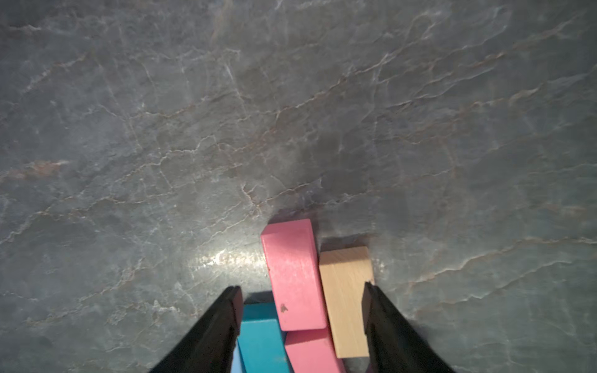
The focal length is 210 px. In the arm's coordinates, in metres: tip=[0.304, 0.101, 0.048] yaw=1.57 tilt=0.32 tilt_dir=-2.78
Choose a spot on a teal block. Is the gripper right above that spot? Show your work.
Teal block: pixel (261, 335)
Going straight down, the gripper lands at: (305, 268)
Offset right in the picture ≈ -0.028 m
Offset up in the picture ≈ -0.048 m
Picture right, in the arm's axes = (cos(yaw), sin(yaw)) = (cos(1.57), sin(1.57)) = (0.001, 1.000)
Picture up, in the arm's axes = (-sin(yaw), cos(yaw)) = (-1.000, 0.001)
Move = offset right · picture right + offset up · picture up = -0.028 · (0.001, 1.000) + (-0.048) · (-1.000, 0.001) = (0.048, -0.028) m
Target = tip + move = (0.304, 0.101) + (0.048, -0.028) = (0.352, 0.073) m
Length of the move = √(0.048² + (-0.028)²) = 0.056 m
Lined up (within 0.02 m)? 0.056 ≥ 0.02, so no
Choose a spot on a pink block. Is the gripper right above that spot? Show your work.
Pink block: pixel (292, 274)
Going straight down, the gripper lands at: (305, 268)
Offset right in the picture ≈ -0.007 m
Offset up in the picture ≈ -0.005 m
Picture right, in the arm's axes = (cos(yaw), sin(yaw)) = (cos(1.57), sin(1.57)) = (0.001, 1.000)
Picture up, in the arm's axes = (-sin(yaw), cos(yaw)) = (-1.000, 0.001)
Move = offset right · picture right + offset up · picture up = -0.007 · (0.001, 1.000) + (-0.005) · (-1.000, 0.001) = (0.005, -0.007) m
Target = tip + move = (0.304, 0.101) + (0.005, -0.007) = (0.309, 0.094) m
Length of the move = √(0.005² + (-0.007)²) = 0.009 m
Lined up (within 0.02 m)? 0.009 < 0.02, so yes
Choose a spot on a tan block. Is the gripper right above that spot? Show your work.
Tan block: pixel (347, 297)
Going straight down, the gripper lands at: (305, 268)
Offset right in the picture ≈ 0.025 m
Offset up in the picture ≈ -0.016 m
Picture right, in the arm's axes = (cos(yaw), sin(yaw)) = (cos(1.57), sin(1.57)) = (0.001, 1.000)
Picture up, in the arm's axes = (-sin(yaw), cos(yaw)) = (-1.000, 0.001)
Move = offset right · picture right + offset up · picture up = 0.025 · (0.001, 1.000) + (-0.016) · (-1.000, 0.001) = (0.016, 0.025) m
Target = tip + move = (0.304, 0.101) + (0.016, 0.025) = (0.320, 0.126) m
Length of the move = √(0.016² + 0.025²) = 0.030 m
Lined up (within 0.02 m)? 0.030 ≥ 0.02, so no
